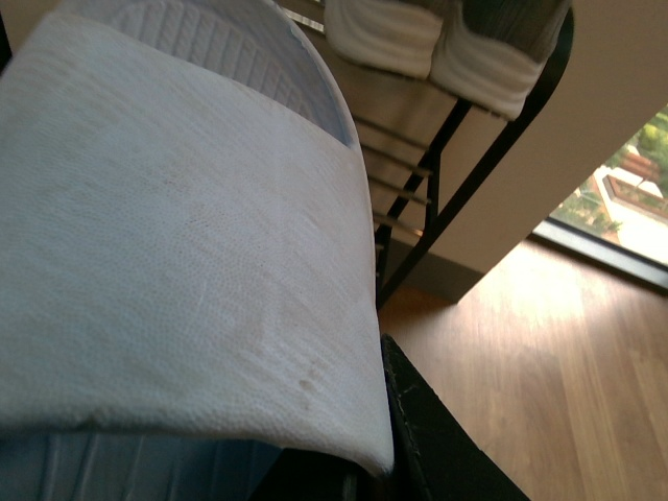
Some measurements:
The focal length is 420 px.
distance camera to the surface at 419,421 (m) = 0.068
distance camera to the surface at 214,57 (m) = 0.091
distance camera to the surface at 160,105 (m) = 0.069
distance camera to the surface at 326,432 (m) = 0.062
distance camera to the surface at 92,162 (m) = 0.062
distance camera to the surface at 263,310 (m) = 0.060
